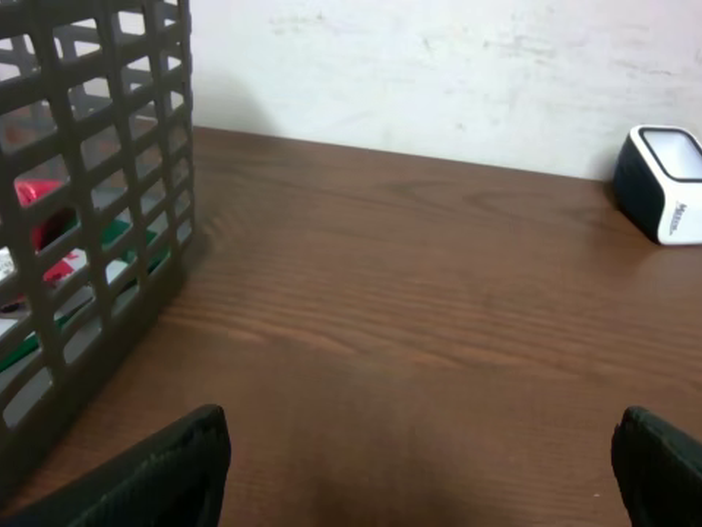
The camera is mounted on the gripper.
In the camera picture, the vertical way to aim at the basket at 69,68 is up.
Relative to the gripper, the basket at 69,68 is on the left.
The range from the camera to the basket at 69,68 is 18.7 cm.
